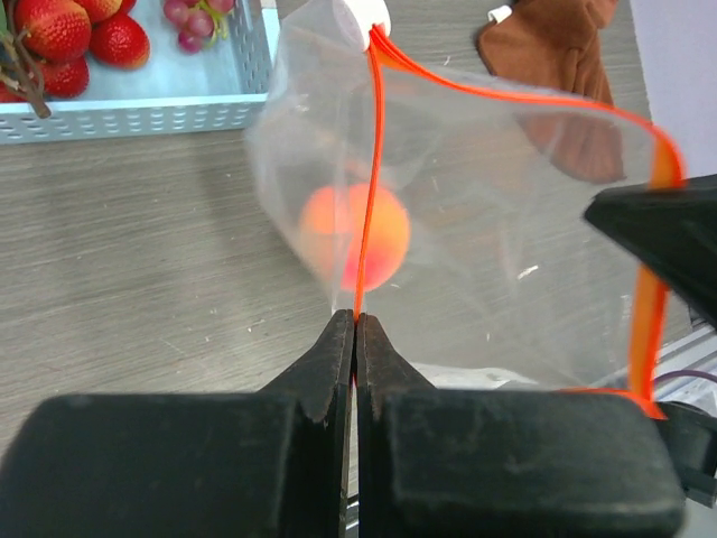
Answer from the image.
Going by depth from the camera, is the point at (17, 428) the nearer one relative to the point at (466, 167)?
yes
Identify whichever of the point at (199, 26) and the point at (672, 442) lies farther from the camera.
the point at (672, 442)
How much more depth does the point at (459, 243) have than the point at (34, 365)? No need to be exact.
15 centimetres
How far is the point at (82, 354) from where the picture was taken? No need to be exact.
32 centimetres
What distance separates the point at (17, 428) from the point at (82, 354)? No need to be exact.
6 centimetres
